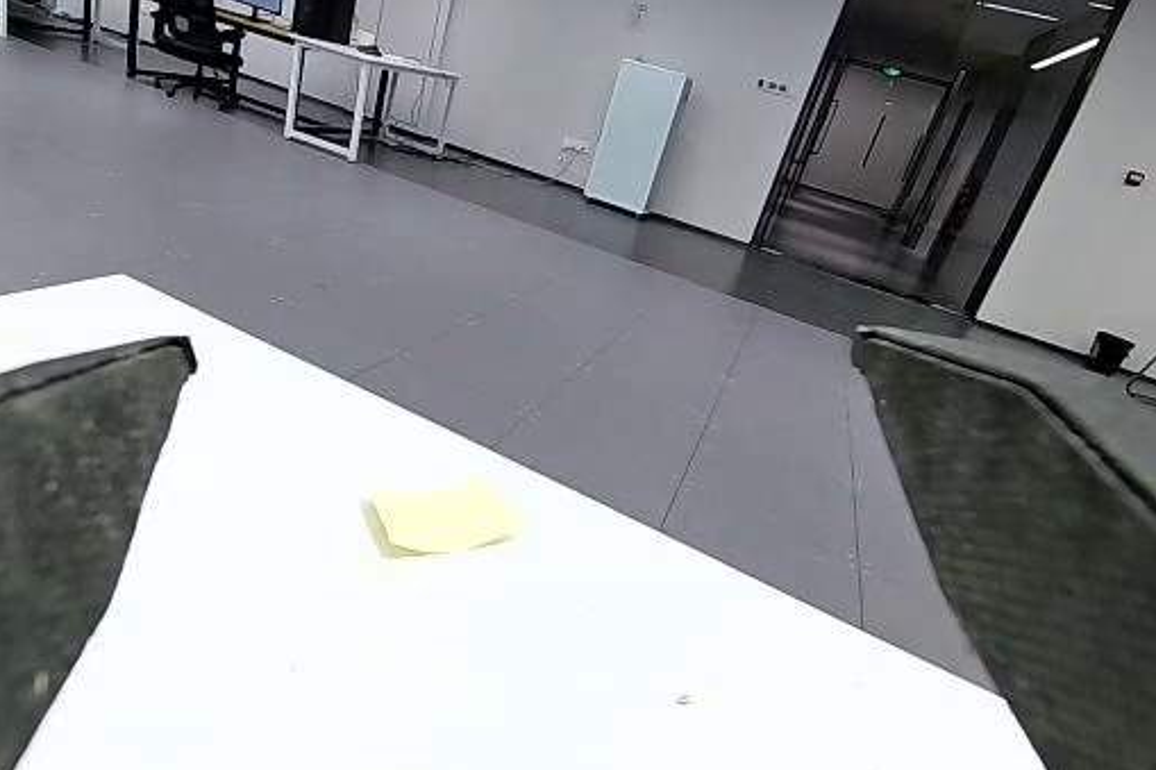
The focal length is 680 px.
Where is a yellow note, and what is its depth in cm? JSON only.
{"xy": [441, 521], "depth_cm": 41.2}
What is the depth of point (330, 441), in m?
0.460
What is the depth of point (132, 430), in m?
0.083
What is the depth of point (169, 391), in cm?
9.1
